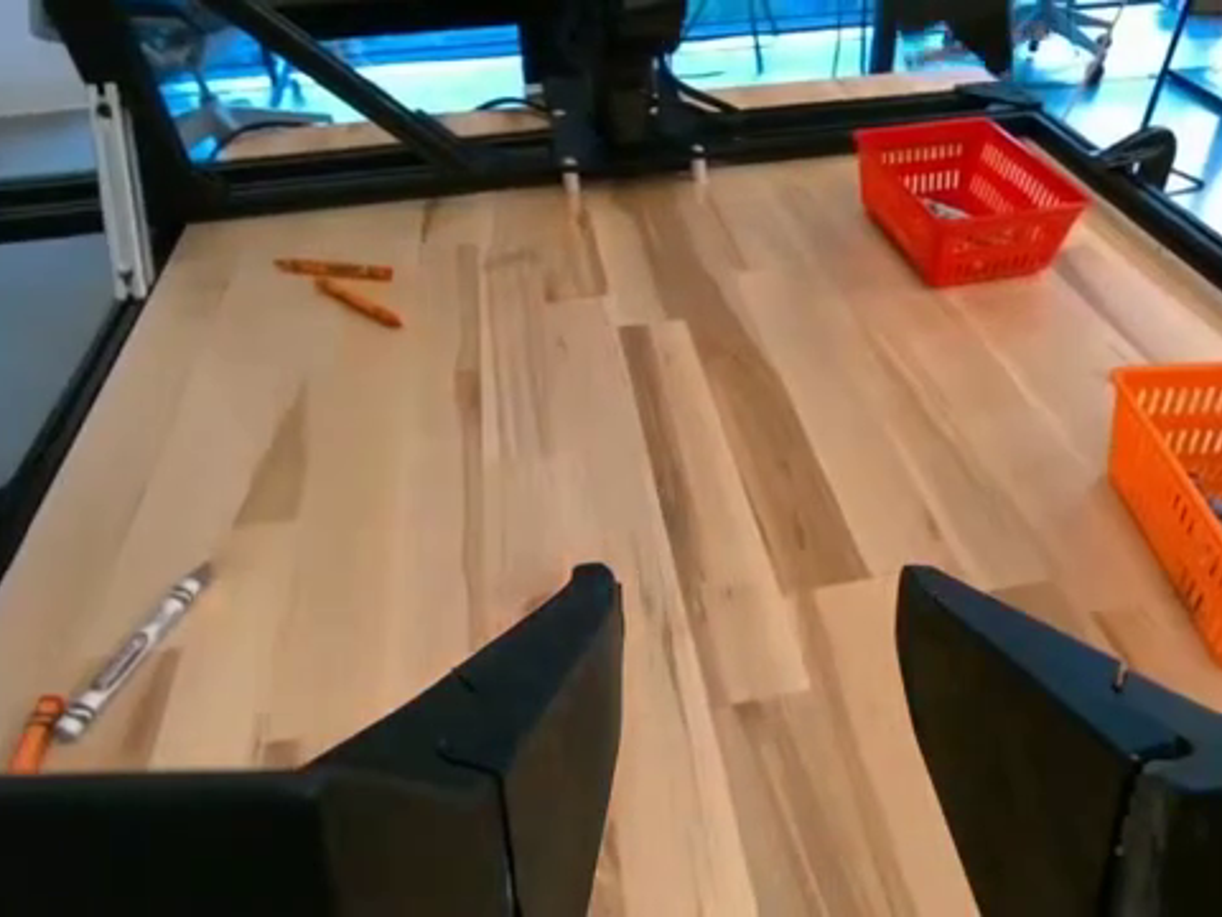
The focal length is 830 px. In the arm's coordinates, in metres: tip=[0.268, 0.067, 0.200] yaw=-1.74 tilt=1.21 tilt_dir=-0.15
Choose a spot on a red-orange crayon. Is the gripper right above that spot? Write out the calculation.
Red-orange crayon: pixel (49, 709)
Spot straight below the gripper: below the image
Offset right in the image ≈ -0.283 m
Offset up in the image ≈ 0.111 m
Image right, in the arm's axes = (cos(yaw), sin(yaw)) = (cos(-1.74), sin(-1.74)) = (-0.168, -0.986)
Image up, in the arm's axes = (-sin(yaw), cos(yaw)) = (0.986, -0.168)
Move = offset right * image right + offset up * image up = -0.283 * (-0.168, -0.986) + 0.111 * (0.986, -0.168) = (0.157, 0.260) m
Goal = tip + move = (0.268, 0.067) + (0.157, 0.260) = (0.425, 0.327) m
Distance to move = sqrt(0.157^2 + 0.260^2) = 0.304 m
Lined up (within 0.02 m)? 0.304 >= 0.02, so no
